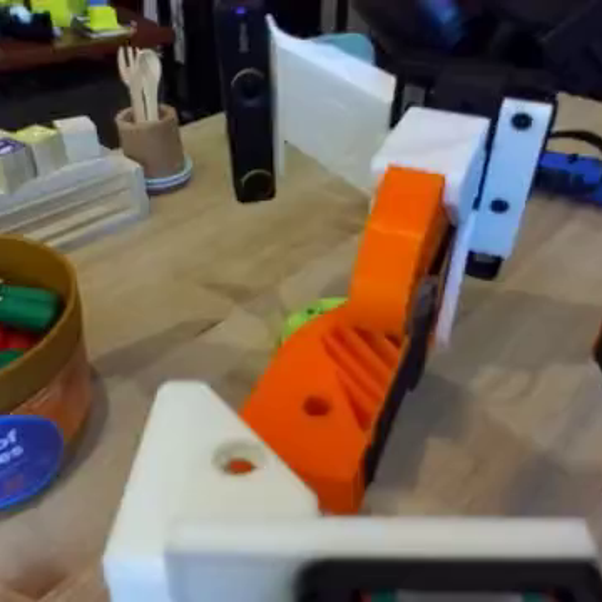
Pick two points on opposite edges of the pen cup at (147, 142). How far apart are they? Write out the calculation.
Actual size: about 5.6 cm
Opposite edges: (122, 147), (180, 137)
Size in pixels = sqrt((180 - 122)^2 + (147 - 137)^2) = 59 px
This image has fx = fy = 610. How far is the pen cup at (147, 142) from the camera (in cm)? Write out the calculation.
Depth = focal length * actual size / size in pixels = 610 * 5.6 / 59 = 57.9 cm
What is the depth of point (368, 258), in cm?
18.5
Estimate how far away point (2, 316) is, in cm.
33.3
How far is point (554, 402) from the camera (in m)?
0.402
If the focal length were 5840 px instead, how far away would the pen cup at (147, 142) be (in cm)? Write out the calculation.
Depth = focal length * actual size / size in pixels = 5840 * 5.6 / 59 = 554.3 cm
